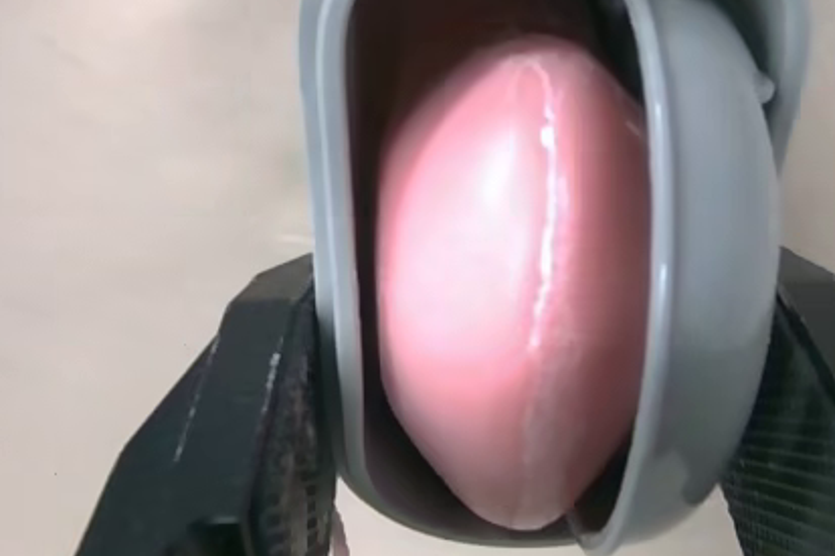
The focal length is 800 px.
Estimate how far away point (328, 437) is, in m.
0.07
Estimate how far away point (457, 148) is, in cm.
6.5
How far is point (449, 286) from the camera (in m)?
0.06
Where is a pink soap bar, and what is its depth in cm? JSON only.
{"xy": [514, 215], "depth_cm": 6.1}
